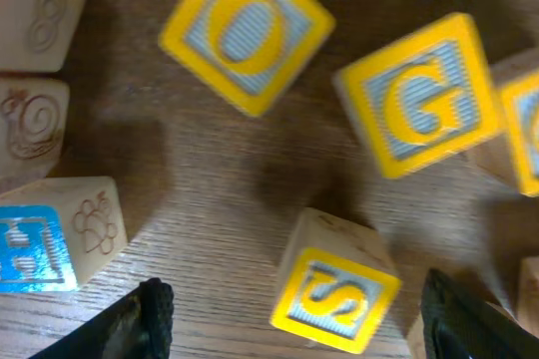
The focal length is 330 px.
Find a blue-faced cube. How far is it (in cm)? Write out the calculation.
Pixel: (16, 106)
Edge pixels: (17, 78), (17, 173)
Apparent size = 173 - 78 = 95 px
Real size ≈ 3.0 cm
Depth = focal length · real size / apparent size = 330 · 3.0 / 95 = 10.4 cm
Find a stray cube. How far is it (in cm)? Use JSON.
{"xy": [47, 229], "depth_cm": 9.7}
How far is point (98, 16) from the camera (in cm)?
10.7
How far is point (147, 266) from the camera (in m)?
0.134
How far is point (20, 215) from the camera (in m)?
0.096
